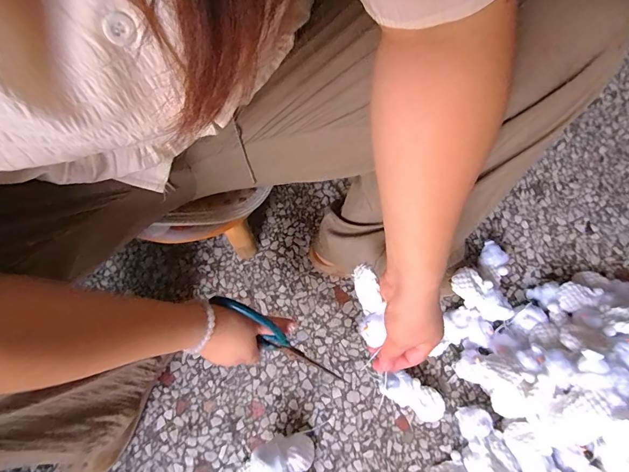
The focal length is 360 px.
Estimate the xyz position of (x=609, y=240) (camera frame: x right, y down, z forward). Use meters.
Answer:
(0.471, 0.007, 0.579)

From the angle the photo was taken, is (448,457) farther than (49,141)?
Yes

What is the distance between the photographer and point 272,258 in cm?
60.4

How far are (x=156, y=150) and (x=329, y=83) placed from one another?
15.0 cm

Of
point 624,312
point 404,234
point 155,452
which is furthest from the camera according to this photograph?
point 155,452

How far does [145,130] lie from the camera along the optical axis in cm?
18.0

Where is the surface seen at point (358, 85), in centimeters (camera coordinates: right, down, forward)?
(3.7, -12.5, 30.1)

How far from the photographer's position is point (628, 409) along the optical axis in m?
0.413

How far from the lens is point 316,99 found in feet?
1.039

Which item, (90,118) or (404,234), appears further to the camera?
(404,234)

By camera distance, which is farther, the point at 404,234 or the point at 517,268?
the point at 517,268

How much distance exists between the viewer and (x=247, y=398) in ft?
1.739

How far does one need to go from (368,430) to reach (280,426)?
0.123m

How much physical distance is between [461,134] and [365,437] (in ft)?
1.420

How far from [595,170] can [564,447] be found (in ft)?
1.465

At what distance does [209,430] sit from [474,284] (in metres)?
0.429

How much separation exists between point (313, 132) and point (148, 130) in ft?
0.595

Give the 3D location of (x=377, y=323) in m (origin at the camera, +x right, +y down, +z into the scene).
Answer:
(0.063, 0.088, 0.367)

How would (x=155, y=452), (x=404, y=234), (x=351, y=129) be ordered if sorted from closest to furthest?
(x=404, y=234)
(x=351, y=129)
(x=155, y=452)

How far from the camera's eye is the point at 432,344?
1.169ft

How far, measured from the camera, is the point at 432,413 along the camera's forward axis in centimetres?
49.4

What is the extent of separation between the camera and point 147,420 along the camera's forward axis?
530 millimetres

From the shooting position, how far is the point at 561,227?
591 millimetres
